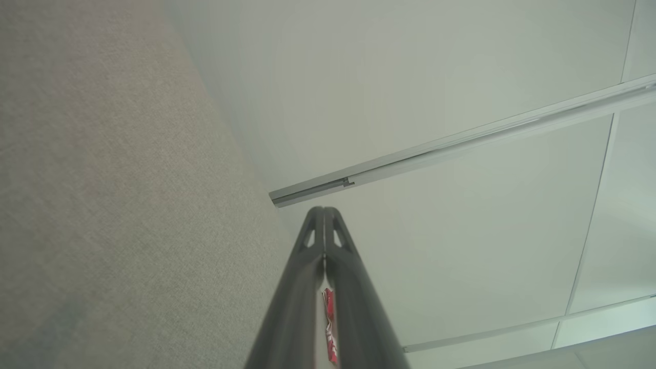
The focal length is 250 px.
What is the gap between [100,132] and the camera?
172 millimetres

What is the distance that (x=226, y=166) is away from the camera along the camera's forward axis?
33.3 centimetres

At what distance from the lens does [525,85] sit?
638mm

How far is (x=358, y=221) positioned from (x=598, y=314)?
1.373m

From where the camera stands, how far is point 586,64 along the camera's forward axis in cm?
61.3

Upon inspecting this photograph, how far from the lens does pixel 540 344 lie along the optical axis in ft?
4.217

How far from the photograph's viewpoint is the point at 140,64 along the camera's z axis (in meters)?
0.232

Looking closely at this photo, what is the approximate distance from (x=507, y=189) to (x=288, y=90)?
0.739m

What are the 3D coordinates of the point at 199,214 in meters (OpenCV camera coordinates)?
(-0.128, 0.021, 0.246)

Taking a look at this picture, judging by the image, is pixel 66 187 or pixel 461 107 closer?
pixel 66 187

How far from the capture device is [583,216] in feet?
2.826

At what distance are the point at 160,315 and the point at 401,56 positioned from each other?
2.161ft

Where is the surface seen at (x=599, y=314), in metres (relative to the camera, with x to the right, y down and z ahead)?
(1.341, 0.600, 1.163)

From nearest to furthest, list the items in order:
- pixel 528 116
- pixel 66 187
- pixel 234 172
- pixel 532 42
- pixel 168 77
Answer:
1. pixel 66 187
2. pixel 168 77
3. pixel 234 172
4. pixel 532 42
5. pixel 528 116

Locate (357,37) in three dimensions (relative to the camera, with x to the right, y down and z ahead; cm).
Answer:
(6.6, -35.9, 56.7)

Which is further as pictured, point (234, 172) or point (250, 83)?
point (250, 83)

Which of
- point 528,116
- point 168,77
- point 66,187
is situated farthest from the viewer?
point 528,116

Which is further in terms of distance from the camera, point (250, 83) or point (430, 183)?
point (430, 183)

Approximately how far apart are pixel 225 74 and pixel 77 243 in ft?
1.837

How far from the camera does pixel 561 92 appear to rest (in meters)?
0.649

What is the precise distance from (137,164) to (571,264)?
1.428 meters

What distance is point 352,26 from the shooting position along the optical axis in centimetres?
55.5

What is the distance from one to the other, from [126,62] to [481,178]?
86.8cm
